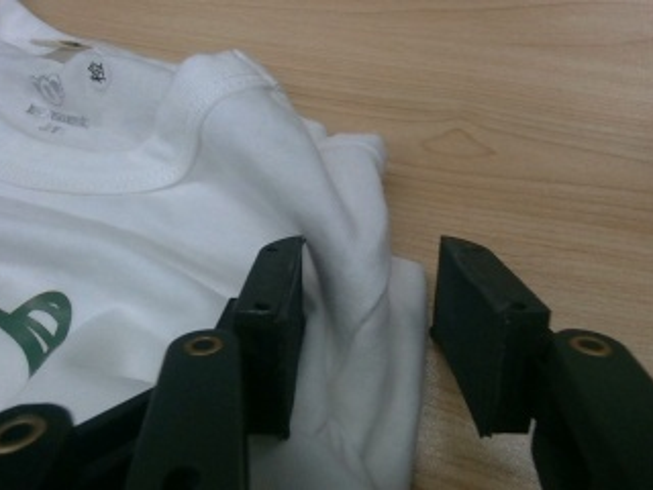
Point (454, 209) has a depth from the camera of 12.5 cm.
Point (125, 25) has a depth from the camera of 17.4 cm.
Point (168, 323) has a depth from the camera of 9.6 cm.
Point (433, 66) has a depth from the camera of 15.1 cm.
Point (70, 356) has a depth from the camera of 9.2 cm.
